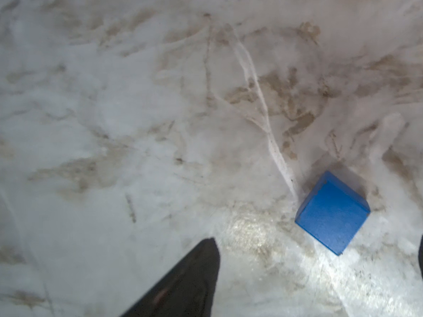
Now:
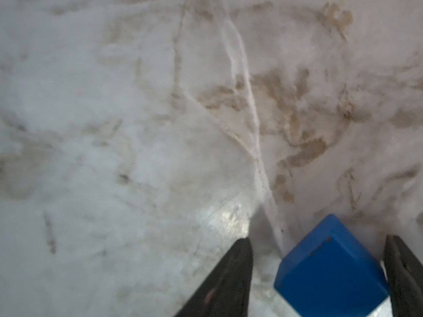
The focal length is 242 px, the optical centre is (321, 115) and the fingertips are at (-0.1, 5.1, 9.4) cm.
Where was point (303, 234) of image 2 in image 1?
[306, 180]
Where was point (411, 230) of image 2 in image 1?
[379, 166]
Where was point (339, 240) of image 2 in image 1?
[332, 180]
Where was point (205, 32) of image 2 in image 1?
[224, 53]
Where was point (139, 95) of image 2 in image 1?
[184, 102]
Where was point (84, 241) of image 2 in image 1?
[155, 210]
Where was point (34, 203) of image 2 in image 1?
[118, 188]
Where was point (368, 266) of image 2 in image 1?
[354, 195]
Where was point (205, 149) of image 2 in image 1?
[232, 131]
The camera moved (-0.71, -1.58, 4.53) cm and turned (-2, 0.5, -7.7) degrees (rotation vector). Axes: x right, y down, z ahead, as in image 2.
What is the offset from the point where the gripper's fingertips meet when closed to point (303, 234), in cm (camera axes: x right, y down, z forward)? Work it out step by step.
Match in image 1: (306, 180)
Lens distortion: small
Without the rotation = (306, 180) rotated by (2, -0.5, 7.7) degrees = (296, 168)
Shift in y = 168 − 234 = -66 px
Pixels from centre = 168 − 115 = 53 px
Depth = (focal length × move down − pixels from centre × move ahead) / shift = (242 × (-1.58) − 53 × 4.53) / (-66) = (-382.36 − 240.09) / (-66) = -622.45 / (-66) = 9.4 cm
Right of the camera ≈ -0.7 cm
Down from the camera ≈ 4.3 cm
From the fingertips = (right, down, depth) − fingertips = (-0.7, 4.3, 9.4) − (-0.1, 5.1, 9.4) = (-0.6, -0.8, 0.0) cm
Would closing now pinch that exact spot? yes
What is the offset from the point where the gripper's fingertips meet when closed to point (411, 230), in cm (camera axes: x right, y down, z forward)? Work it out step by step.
Match in image 1: (379, 166)
Lens distortion: small
Without the rotation = (379, 166) rotated by (2, -0.5, 7.7) degrees = (370, 164)
Shift in y = 164 − 230 = -66 px
Pixels from centre = 164 − 115 = 49 px
Depth = (focal length × move down − pixels from centre × move ahead) / shift = (242 × (-1.58) − 49 × 4.53) / (-66) = (-382.36 − 221.97) / (-66) = -604.33 / (-66) = 9.2 cm
Right of the camera ≈ 3.4 cm
Down from the camera ≈ 4.1 cm
From the fingertips = (right, down, depth) − fingertips = (3.4, 4.1, 9.2) − (-0.1, 5.1, 9.4) = (3.5, -1.0, -0.2) cm
Would closing now pinch that exact spot? maybe
